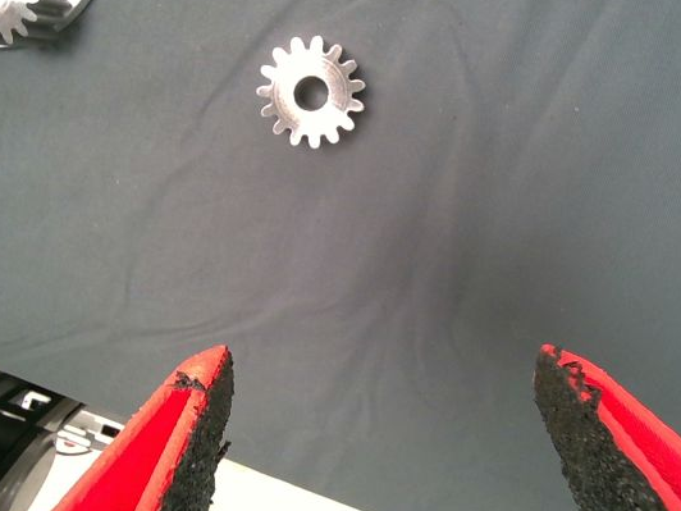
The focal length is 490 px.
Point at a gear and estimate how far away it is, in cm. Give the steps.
Location: (300, 64)
Endpoints: (308, 138), (314, 37)
Size in the image = √((314 − 308)² + (138 − 37)²) = 101 px
Physical size ≈ 4.8 cm
Distance = focal length × physical size / size in the image = 490 × 4.8 / 101 = 23.3 cm
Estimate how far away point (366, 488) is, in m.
0.333
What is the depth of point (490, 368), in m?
0.298
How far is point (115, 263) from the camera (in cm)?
28.7
